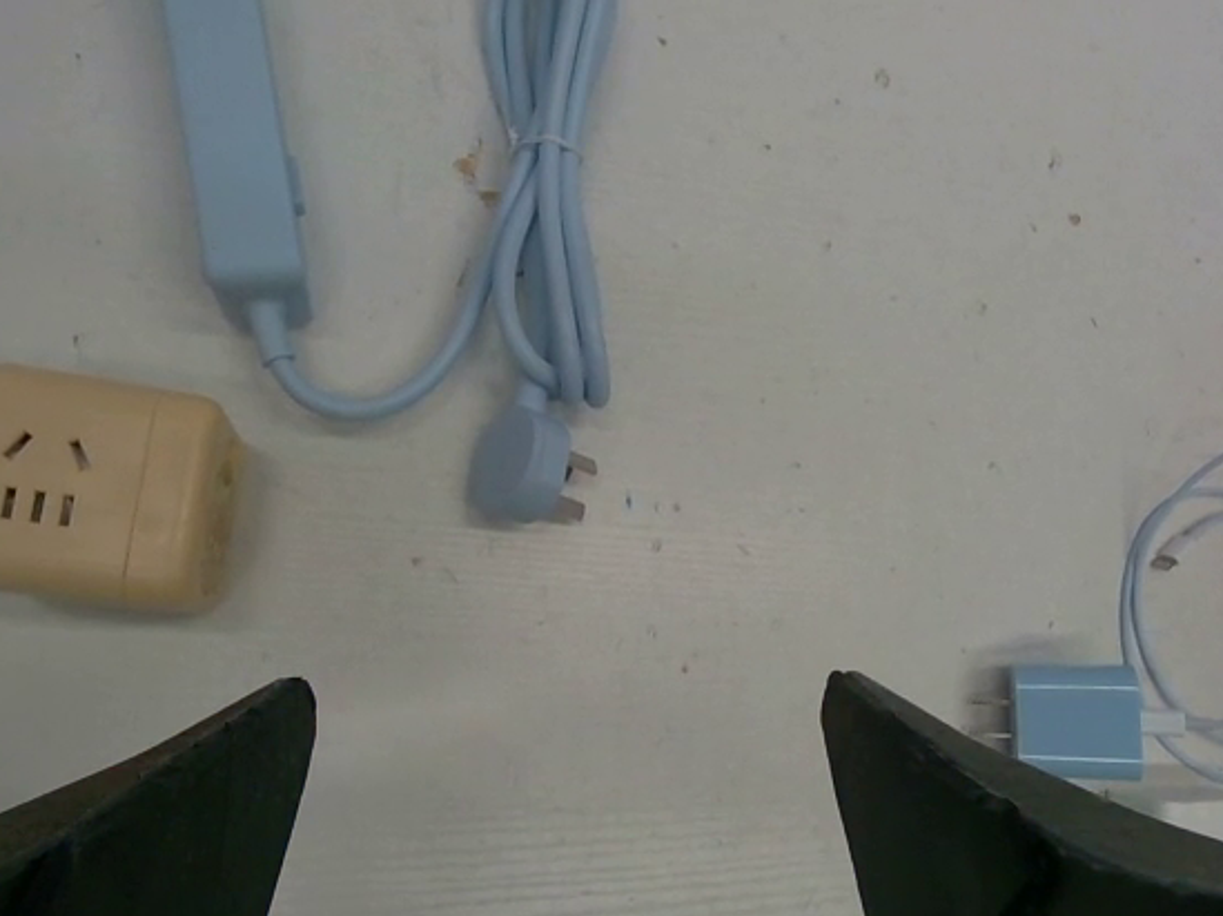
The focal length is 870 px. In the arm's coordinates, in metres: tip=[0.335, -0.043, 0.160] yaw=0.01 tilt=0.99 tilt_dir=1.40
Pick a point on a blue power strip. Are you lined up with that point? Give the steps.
Blue power strip: pixel (237, 145)
Spot straight below the gripper: (472, 666)
Gap right in the picture ~ -0.076 m
Gap up in the picture ~ 0.150 m
Picture right, in the arm's axes = (cos(yaw), sin(yaw)) = (cos(0.01), sin(0.01)) = (1.000, 0.010)
Picture up, in the arm's axes = (-sin(yaw), cos(yaw)) = (-0.010, 1.000)
Move = gap right * picture right + gap up * picture up = -0.076 * (1.000, 0.010) + 0.150 * (-0.010, 1.000) = (-0.077, 0.149) m
New position = tip + move = (0.335, -0.043) + (-0.077, 0.149) = (0.258, 0.106) m
Distance to move = sqrt((-0.077)**2 + 0.149**2) = 0.168 m
Lined up (within 0.02 m)? 0.168 >= 0.02, so no
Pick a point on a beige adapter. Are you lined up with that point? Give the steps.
Beige adapter: pixel (87, 493)
Spot straight below the gripper: (472, 666)
Gap right in the picture ~ -0.102 m
Gap up in the picture ~ 0.044 m
Picture right, in the arm's axes = (cos(yaw), sin(yaw)) = (cos(0.01), sin(0.01)) = (1.000, 0.010)
Picture up, in the arm's axes = (-sin(yaw), cos(yaw)) = (-0.010, 1.000)
Move = gap right * picture right + gap up * picture up = -0.102 * (1.000, 0.010) + 0.044 * (-0.010, 1.000) = (-0.102, 0.043) m
New position = tip + move = (0.335, -0.043) + (-0.102, 0.043) = (0.233, 0.000) m
Distance to move = sqrt((-0.102)**2 + 0.043**2) = 0.111 m
Lined up (within 0.02 m)? 0.111 >= 0.02, so no
